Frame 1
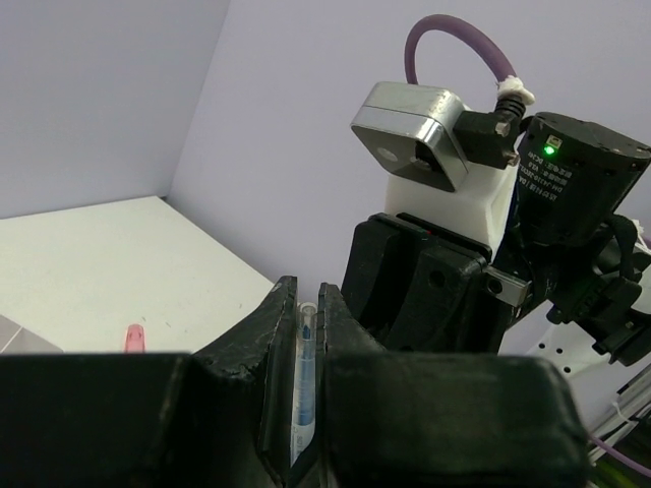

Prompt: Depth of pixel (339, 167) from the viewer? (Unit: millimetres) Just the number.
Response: 771

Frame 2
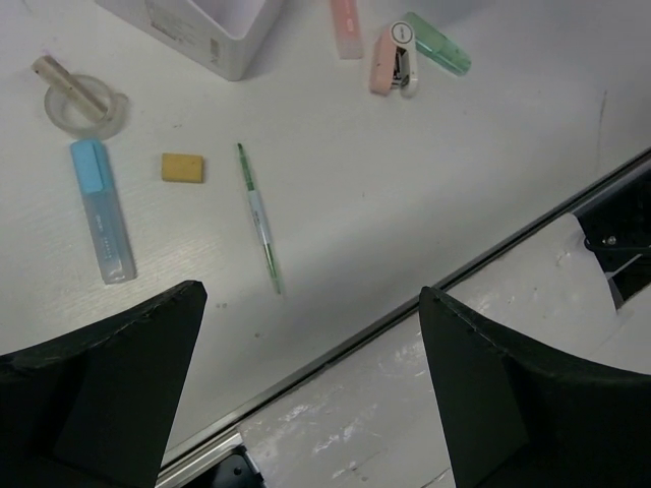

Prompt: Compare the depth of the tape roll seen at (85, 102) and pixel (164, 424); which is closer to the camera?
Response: pixel (164, 424)

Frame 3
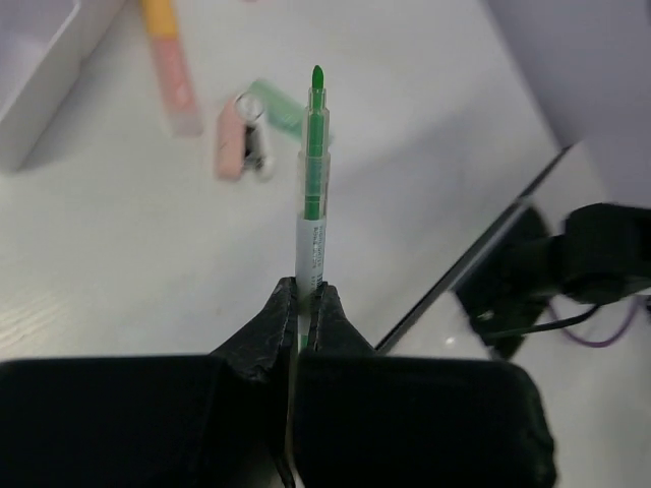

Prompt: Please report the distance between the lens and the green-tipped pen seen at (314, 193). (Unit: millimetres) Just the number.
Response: 124

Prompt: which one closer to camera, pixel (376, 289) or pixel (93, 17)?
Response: pixel (93, 17)

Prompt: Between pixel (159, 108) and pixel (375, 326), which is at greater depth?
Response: pixel (375, 326)

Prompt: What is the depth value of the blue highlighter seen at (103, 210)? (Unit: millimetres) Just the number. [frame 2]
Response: 315

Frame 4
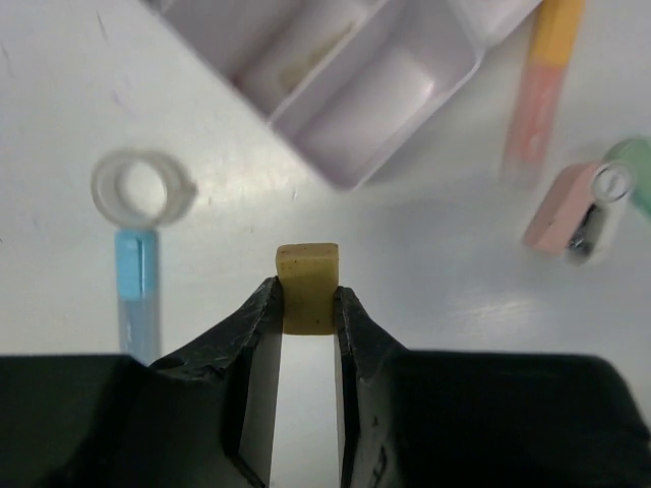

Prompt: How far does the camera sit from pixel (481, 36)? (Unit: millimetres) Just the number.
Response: 174

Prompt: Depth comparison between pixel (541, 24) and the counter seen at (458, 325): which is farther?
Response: counter seen at (458, 325)

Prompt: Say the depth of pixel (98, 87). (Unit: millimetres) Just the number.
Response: 250

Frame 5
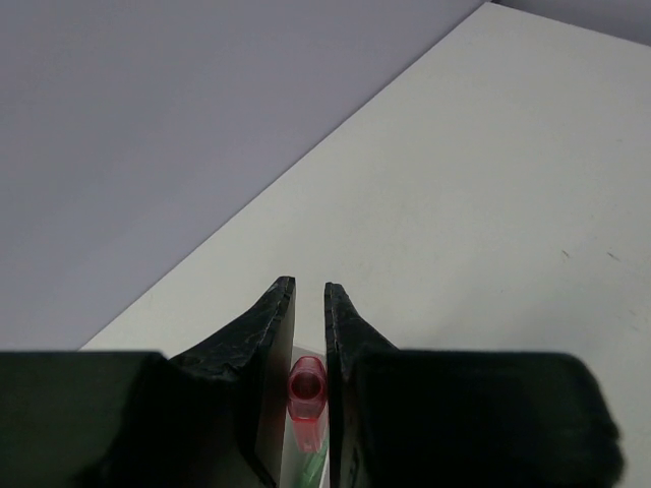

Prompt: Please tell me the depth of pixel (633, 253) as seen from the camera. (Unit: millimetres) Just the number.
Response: 342

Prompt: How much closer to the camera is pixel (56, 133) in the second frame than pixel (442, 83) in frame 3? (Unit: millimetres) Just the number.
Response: 153

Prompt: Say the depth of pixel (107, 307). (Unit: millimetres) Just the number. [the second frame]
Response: 322

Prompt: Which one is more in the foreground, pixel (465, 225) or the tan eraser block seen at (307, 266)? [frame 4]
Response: tan eraser block seen at (307, 266)

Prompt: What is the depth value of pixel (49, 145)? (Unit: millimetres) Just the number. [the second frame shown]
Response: 320

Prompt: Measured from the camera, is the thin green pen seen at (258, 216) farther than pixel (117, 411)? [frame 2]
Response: Yes.

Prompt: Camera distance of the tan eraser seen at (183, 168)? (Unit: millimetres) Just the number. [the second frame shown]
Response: 333

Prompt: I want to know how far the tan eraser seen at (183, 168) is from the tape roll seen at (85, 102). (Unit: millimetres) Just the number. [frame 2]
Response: 84

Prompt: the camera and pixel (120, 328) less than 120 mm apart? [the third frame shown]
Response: No.

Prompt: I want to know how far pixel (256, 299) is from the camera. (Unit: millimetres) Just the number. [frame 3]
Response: 309

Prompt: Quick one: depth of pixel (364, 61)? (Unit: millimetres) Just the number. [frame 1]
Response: 701

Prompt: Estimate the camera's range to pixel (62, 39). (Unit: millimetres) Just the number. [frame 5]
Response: 266

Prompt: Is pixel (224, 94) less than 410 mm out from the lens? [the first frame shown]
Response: No.

